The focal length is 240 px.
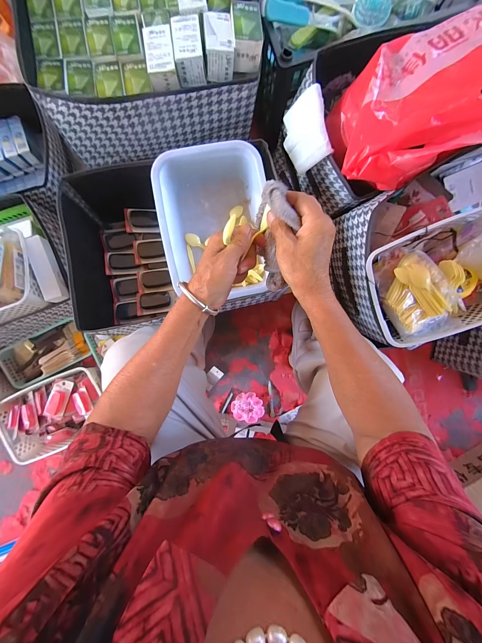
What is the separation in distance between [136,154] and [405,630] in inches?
30.89

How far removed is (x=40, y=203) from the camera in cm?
61.9

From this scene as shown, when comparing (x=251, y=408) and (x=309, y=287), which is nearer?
(x=309, y=287)

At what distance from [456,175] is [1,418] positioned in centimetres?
127.5

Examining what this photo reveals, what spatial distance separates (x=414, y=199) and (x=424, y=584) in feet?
1.99

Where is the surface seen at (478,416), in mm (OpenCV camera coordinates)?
(784, 313, 798)

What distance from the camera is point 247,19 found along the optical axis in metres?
0.42

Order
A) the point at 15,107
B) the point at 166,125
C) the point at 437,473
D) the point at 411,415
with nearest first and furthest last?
the point at 437,473 → the point at 411,415 → the point at 166,125 → the point at 15,107

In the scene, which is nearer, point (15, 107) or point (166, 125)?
point (166, 125)

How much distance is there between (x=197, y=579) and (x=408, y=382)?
86.2 cm

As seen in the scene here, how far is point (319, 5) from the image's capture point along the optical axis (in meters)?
0.60

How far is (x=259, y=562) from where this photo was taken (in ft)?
0.57

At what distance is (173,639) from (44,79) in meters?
0.78

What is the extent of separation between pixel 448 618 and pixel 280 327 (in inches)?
25.64

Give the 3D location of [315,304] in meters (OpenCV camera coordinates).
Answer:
(0.083, -0.019, 0.270)

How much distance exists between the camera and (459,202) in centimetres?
52.1

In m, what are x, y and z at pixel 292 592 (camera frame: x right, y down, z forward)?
(0.033, 0.173, 0.154)

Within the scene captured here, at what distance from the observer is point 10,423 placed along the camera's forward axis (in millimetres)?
682

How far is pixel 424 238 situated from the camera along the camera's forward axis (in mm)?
481

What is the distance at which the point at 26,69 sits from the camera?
17.30 inches

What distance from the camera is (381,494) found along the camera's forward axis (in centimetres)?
22.6

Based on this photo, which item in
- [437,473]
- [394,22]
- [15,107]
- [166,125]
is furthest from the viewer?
[15,107]

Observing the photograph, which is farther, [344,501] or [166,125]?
[166,125]
